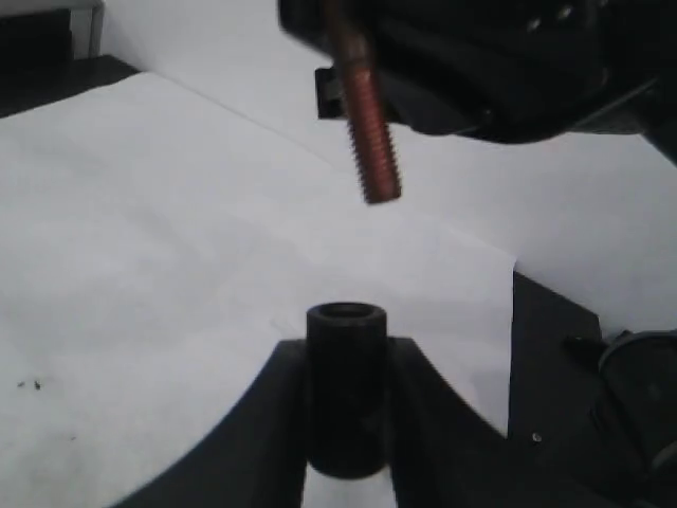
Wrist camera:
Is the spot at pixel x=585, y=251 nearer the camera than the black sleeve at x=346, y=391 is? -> Nope.
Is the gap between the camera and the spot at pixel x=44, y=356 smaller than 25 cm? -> Nope.
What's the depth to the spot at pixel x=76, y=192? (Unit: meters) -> About 0.488 m.
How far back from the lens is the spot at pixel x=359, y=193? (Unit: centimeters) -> About 66.7 cm.
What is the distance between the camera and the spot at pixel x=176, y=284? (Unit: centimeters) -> About 45.6 cm.
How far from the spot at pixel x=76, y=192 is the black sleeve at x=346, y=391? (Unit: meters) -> About 0.458 m.
